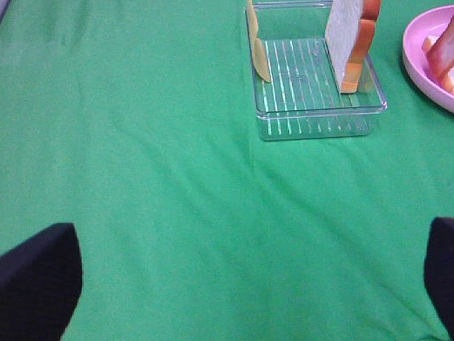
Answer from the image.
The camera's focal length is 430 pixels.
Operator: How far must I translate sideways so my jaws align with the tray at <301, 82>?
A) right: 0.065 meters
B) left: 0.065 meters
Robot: A) right: 0.065 meters
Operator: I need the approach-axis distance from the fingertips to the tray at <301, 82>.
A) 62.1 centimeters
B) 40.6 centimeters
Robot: B) 40.6 centimeters
